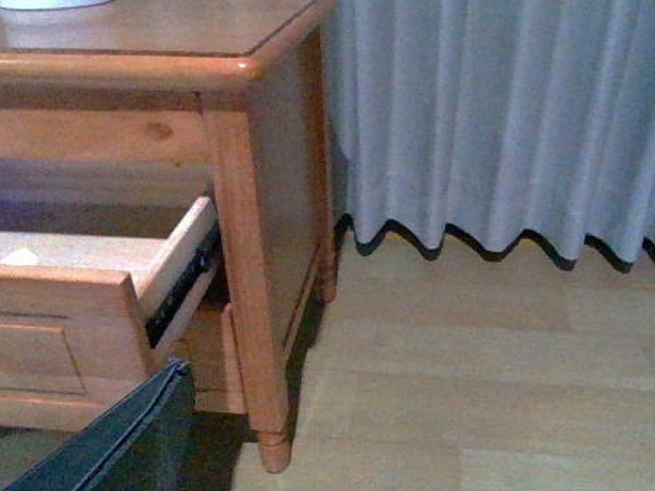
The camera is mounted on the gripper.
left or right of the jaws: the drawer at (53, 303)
For the drawer at (53, 303), it's left.
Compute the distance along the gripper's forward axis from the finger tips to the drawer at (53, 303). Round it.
Around 23 centimetres to go.
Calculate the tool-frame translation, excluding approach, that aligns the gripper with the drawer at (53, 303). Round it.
It's 22 centimetres to the left and 15 centimetres down in the gripper's frame.
